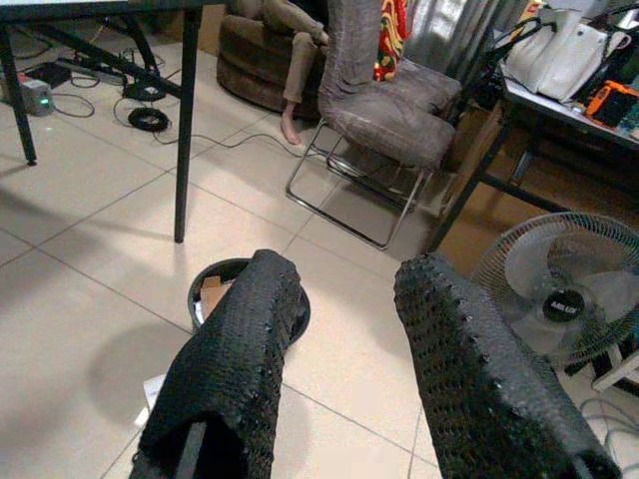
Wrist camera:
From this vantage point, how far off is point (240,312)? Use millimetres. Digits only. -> 69
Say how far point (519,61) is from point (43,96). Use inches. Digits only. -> 63.7
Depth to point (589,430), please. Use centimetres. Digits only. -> 6.0
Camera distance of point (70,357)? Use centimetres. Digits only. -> 88.1
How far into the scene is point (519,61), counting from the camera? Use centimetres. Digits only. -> 106.2
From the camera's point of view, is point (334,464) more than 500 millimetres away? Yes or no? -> yes
